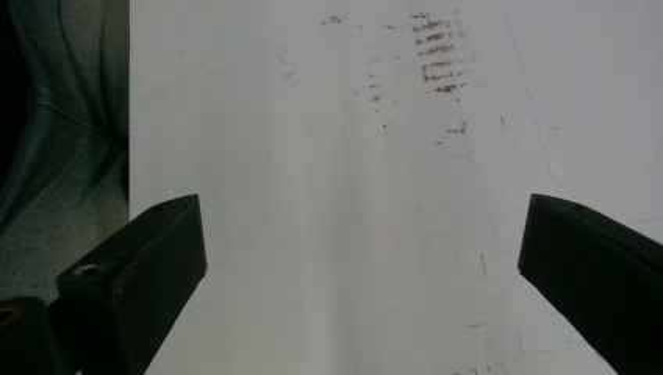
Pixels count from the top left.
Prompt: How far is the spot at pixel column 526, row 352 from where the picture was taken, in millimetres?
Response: 217 millimetres.

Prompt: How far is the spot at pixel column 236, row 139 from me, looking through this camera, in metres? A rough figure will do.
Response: The spot at pixel column 236, row 139 sits about 0.25 metres away.

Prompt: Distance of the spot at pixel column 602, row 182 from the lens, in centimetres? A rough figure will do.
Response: That's 24 centimetres.

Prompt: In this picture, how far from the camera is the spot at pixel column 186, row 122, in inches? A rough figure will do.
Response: Depth: 10 inches.

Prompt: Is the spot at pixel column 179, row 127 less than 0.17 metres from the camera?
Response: no

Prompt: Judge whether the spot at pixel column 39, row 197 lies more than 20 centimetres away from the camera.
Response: yes

